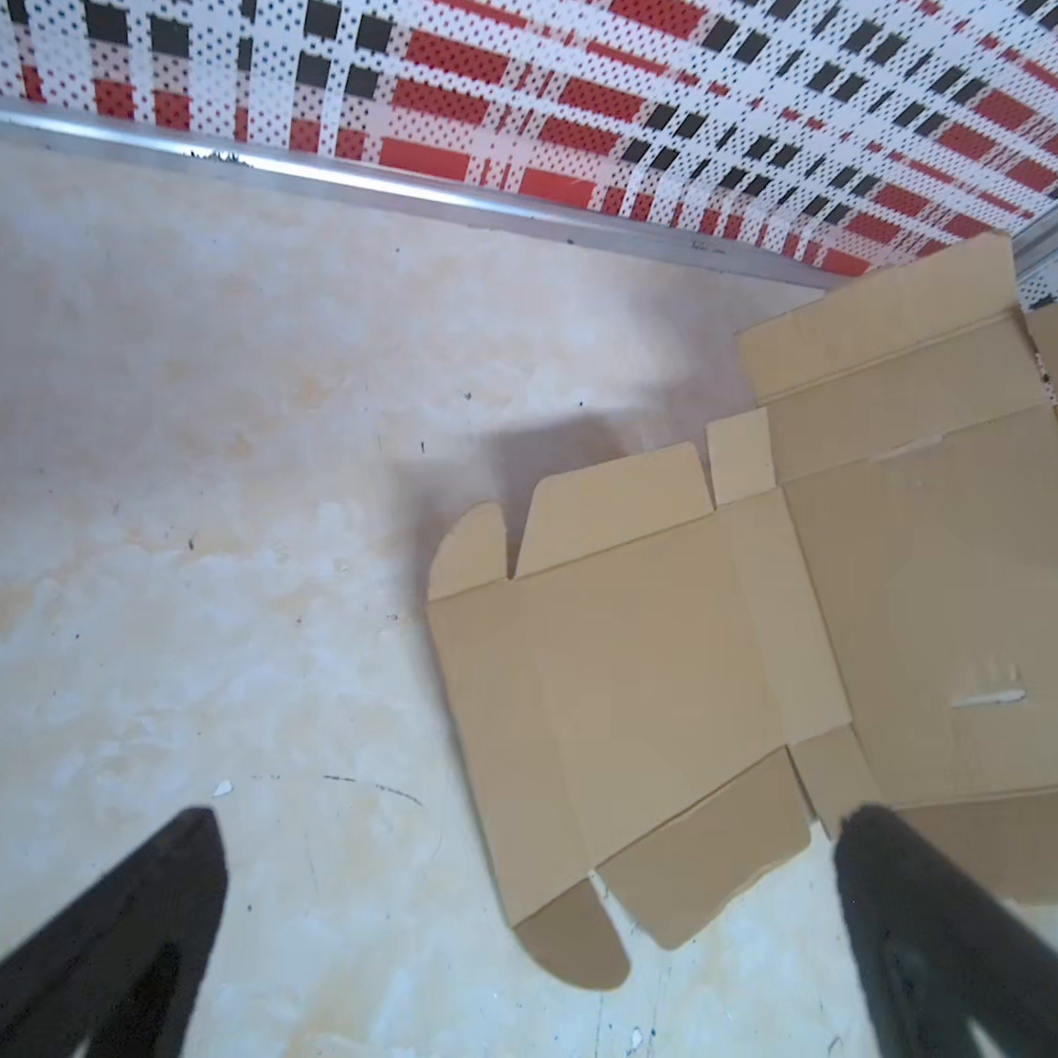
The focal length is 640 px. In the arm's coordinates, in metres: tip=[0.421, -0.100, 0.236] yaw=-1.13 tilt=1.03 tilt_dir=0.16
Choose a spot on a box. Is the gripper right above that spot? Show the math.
Box: at (895, 625)
Going straight down, the gripper lands at: (306, 858)
Offset right in the picture ~ 0.306 m
Offset up in the picture ~ 0.109 m
Picture right, in the arm's axes = (cos(yaw), sin(yaw)) = (cos(-1.13), sin(-1.13)) = (0.427, -0.904)
Picture up, in the arm's axes = (-sin(yaw), cos(yaw)) = (0.904, 0.427)
Move = offset right * picture right + offset up * picture up = 0.306 * (0.427, -0.904) + 0.109 * (0.904, 0.427) = (0.229, -0.230) m
Target = tip + move = (0.421, -0.100) + (0.229, -0.230) = (0.650, -0.330) m
Distance to move = sqrt(0.229**2 + (-0.230)**2) = 0.325 m
Lined up (within 0.02 m)? 0.325 >= 0.02, so no
